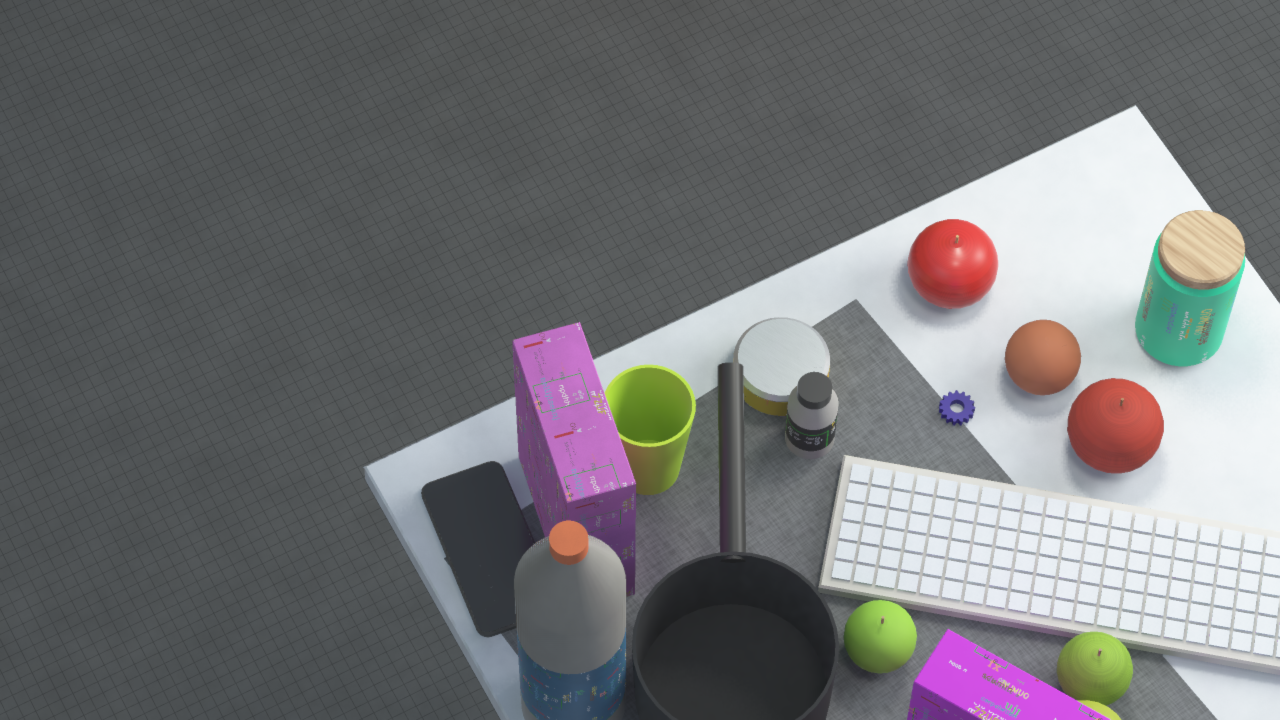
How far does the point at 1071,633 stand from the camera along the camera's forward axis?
2.993 metres

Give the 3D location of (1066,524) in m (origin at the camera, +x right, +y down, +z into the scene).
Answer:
(0.367, 0.142, 3.040)

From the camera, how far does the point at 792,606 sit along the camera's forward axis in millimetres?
2976

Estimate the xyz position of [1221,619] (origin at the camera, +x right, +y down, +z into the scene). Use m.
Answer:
(0.493, 0.220, 2.993)

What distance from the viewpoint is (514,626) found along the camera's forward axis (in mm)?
2999

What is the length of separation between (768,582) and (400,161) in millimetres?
1384

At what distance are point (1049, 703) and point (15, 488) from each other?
1.630 m

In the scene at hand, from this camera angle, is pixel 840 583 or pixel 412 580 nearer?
pixel 840 583

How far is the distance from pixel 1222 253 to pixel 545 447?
0.614 m

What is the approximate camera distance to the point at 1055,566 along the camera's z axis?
3.017 metres

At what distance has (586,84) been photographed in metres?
4.277

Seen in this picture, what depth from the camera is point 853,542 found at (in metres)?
3.030

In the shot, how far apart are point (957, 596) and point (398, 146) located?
142.6cm

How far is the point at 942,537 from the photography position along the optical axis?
3.033m

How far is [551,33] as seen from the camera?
4.313 metres

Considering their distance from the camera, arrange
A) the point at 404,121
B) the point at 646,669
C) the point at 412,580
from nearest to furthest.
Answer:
the point at 646,669 < the point at 412,580 < the point at 404,121

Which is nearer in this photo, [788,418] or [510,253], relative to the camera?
[788,418]

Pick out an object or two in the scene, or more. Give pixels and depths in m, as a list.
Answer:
- box (573, 442): 2.856 m
